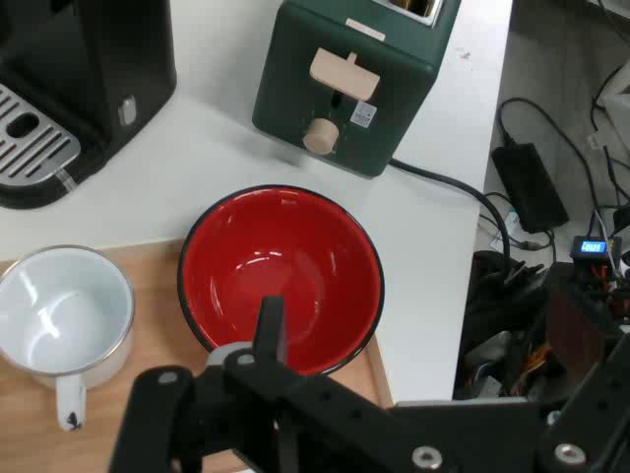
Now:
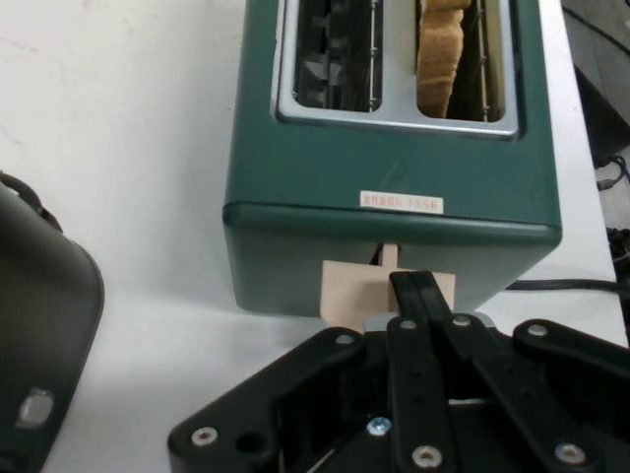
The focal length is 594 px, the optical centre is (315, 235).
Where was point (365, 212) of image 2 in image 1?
[346, 28]
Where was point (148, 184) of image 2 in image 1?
[220, 45]
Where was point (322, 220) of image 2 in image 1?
[325, 25]
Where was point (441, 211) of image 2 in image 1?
[382, 40]
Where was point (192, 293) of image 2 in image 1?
[226, 110]
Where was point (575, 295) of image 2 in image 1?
[457, 194]
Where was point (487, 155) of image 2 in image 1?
[414, 28]
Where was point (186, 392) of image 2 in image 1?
[205, 158]
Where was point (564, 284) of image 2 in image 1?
[451, 182]
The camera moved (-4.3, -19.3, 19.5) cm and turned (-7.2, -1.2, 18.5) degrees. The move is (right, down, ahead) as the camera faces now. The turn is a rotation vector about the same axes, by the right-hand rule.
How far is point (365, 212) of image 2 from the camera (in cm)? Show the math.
Same point in image 1: (346, 28)
Lens distortion: small
Corrected for the turn = (346, 28) rotated by (7.2, 1.2, -18.5) degrees = (277, -60)
Shift in y = -60 - 212 = -272 px
Pixels from centre = -60 - 235 = -295 px
Depth = (focal length * move down - pixels from centre * move ahead) / shift = (594 * (-19.3) - (-295) * 19.5) / (-272) = (-11464.2 - (-5752.5)) / (-272) = -5711.7 / (-272) = 21.0 cm
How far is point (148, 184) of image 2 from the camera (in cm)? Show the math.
Same point in image 1: (220, 45)
Lens distortion: small
Corrected for the turn = (220, 45) rotated by (7.2, 1.2, -18.5) degrees = (159, 2)
Shift in y = 2 - 184 = -182 px
Pixels from centre = 2 - 235 = -233 px
Depth = (focal length * move down - pixels from centre * move ahead) / shift = (594 * (-19.3) - (-233) * 19.5) / (-182) = (-11464.2 - (-4543.5)) / (-182) = -6920.7 / (-182) = 38.0 cm
